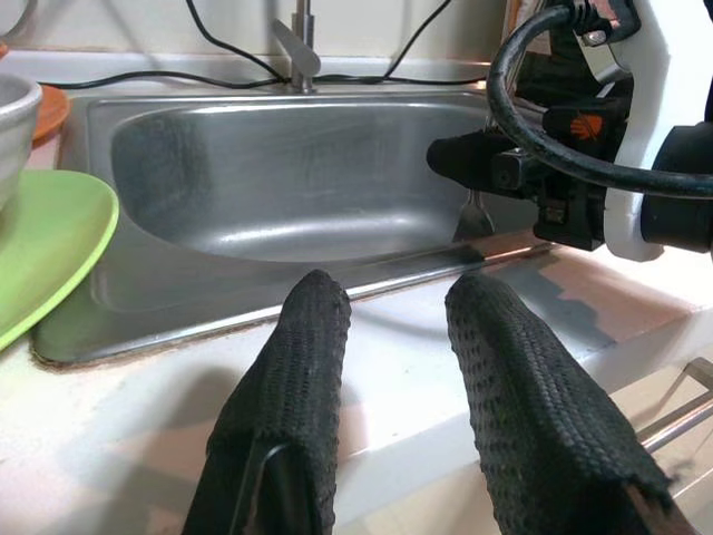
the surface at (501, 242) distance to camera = 243 mm
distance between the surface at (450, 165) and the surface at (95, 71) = 469 mm
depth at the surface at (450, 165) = 245 mm
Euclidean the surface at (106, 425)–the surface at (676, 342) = 248 mm
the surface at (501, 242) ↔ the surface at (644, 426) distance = 166 mm
